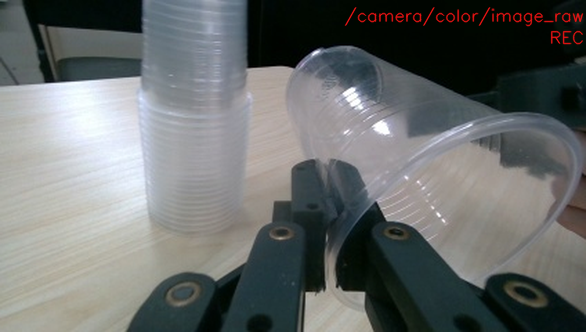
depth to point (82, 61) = 120.0cm
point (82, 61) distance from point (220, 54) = 136.6cm
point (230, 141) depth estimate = 19.1cm
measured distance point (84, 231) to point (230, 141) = 11.7cm
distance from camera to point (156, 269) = 18.6cm
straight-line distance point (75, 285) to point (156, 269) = 4.2cm
